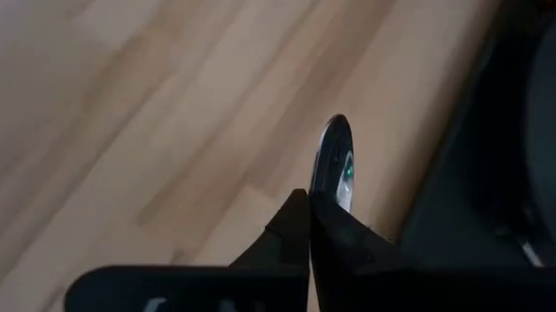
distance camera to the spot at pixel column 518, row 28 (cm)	29.9
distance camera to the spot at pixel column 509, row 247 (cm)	29.2
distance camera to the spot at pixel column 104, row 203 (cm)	15.1
